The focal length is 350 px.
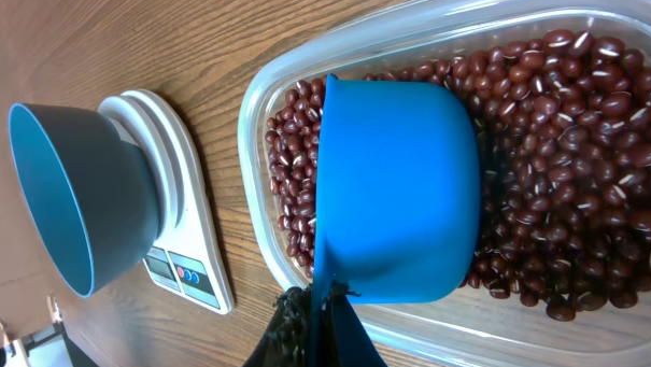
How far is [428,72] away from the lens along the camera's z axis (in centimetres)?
12.1

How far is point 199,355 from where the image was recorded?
43.2 cm

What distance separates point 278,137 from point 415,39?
69 millimetres

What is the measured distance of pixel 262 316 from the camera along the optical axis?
321 mm

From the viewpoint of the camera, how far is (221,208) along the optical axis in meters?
0.317

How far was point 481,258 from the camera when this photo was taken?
0.423ft

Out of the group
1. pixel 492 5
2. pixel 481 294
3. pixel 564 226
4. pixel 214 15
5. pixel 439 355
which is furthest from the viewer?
pixel 214 15

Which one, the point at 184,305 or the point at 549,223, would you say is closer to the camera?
the point at 549,223

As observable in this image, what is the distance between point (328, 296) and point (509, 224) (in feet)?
0.239

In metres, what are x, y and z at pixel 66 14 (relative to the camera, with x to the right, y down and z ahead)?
(-0.318, -0.207, 0.419)

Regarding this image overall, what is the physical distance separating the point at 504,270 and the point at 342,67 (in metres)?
0.094

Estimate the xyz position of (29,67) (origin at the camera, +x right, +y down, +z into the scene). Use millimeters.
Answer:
(-485, -190, 561)

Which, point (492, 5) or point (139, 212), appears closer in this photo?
point (492, 5)

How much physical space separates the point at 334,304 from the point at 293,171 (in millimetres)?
74

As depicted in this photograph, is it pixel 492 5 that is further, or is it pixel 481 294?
pixel 481 294

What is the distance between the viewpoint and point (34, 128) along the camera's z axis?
307 mm

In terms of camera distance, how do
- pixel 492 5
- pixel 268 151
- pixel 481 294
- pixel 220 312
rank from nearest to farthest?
1. pixel 492 5
2. pixel 268 151
3. pixel 481 294
4. pixel 220 312

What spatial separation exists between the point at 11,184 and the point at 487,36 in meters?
1.176

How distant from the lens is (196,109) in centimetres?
30.1

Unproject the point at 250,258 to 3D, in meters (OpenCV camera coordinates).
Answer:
(-0.067, 0.067, 0.310)

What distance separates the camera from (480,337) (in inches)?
7.53

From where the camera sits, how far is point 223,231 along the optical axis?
324 mm

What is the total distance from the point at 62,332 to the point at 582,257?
1.241 metres
